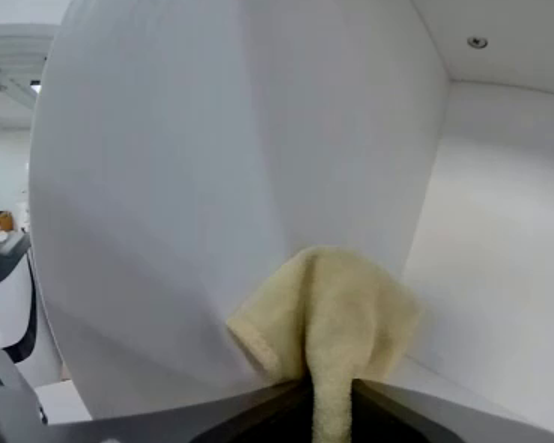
Could you figure out which of the spot at pixel (448, 355) and the spot at pixel (283, 373) is farther away? the spot at pixel (448, 355)
What's the camera-distance offset of the spot at pixel (487, 238) beyond the spot at pixel (228, 159)? No need to be exact. 0.06 m
between the spot at pixel (375, 189) and the spot at pixel (316, 298) which is further from camera the spot at pixel (375, 189)
